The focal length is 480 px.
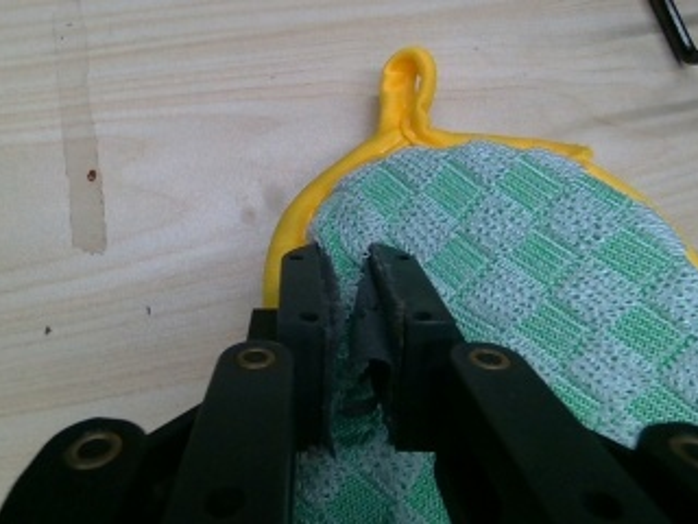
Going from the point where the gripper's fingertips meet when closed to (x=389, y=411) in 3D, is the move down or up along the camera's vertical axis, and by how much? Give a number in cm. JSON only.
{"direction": "down", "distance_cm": 1.8}

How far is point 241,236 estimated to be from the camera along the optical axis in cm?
12.9

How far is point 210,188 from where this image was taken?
132 mm

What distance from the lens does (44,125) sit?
13.0 cm

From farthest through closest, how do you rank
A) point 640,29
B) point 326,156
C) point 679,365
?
point 640,29, point 326,156, point 679,365

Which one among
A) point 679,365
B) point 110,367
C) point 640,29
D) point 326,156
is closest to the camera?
point 679,365

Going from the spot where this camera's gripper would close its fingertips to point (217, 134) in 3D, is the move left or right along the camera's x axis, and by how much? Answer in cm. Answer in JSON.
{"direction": "left", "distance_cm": 3.8}

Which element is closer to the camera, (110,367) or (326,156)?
(110,367)

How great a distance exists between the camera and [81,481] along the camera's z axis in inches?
2.00

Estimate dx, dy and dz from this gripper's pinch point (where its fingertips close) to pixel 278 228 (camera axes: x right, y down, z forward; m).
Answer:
(-0.019, -0.017, 0.016)

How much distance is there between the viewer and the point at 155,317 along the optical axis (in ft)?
0.398

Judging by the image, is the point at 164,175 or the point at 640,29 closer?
the point at 164,175

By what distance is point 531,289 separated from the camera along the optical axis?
0.337 ft

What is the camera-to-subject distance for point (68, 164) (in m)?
0.128

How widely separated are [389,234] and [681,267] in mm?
59

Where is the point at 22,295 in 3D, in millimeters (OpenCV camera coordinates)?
(-87, 9, 118)

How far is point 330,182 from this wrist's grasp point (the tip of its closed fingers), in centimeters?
3.1

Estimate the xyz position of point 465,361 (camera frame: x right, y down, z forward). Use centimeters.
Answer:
(1.7, 1.5, 7.2)

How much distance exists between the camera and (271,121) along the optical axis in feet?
0.456

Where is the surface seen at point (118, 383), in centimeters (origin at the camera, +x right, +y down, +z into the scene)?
(-5.9, 3.1, 11.6)

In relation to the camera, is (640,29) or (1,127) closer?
(1,127)

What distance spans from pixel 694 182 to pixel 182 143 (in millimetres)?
153

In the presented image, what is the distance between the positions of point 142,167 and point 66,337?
5.1 centimetres

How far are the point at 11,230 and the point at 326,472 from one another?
106 mm

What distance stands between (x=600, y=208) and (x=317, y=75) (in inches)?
3.43

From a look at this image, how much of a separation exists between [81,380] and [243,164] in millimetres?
72

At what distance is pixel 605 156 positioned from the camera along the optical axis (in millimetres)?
149
